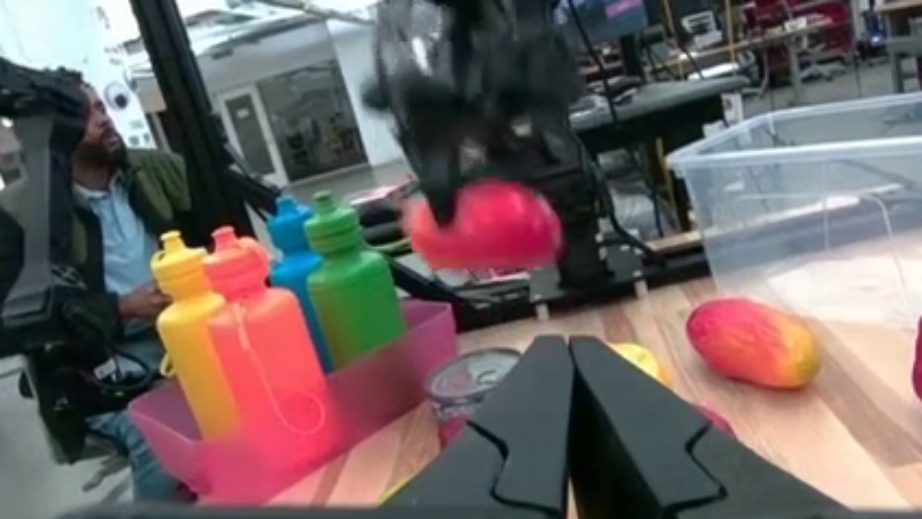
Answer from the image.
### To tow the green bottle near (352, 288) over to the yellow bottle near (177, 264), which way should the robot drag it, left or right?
left

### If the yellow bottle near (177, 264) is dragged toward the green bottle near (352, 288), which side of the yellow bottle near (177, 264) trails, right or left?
left

